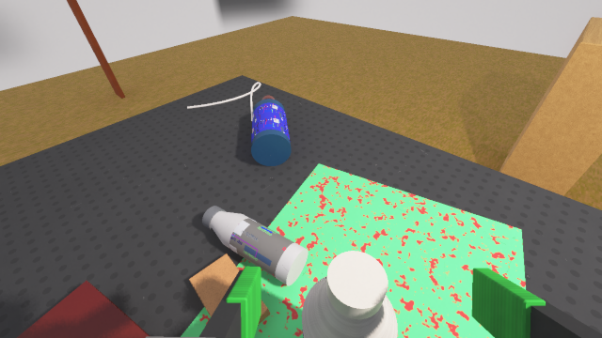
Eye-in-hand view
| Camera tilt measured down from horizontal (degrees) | 41 |
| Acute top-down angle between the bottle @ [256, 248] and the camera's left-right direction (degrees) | 33 |
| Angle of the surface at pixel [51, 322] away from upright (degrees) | 90 |
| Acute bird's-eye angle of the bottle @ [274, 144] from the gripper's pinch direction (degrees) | 82 |
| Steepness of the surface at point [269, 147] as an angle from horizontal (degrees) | 90 |
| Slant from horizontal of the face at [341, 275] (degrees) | 0 |
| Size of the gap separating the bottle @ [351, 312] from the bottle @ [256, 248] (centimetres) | 5.4 |
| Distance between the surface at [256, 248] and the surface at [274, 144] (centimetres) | 19.2 |
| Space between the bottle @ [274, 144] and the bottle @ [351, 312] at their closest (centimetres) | 27.0 |
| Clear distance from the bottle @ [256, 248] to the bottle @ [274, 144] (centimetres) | 11.7 |
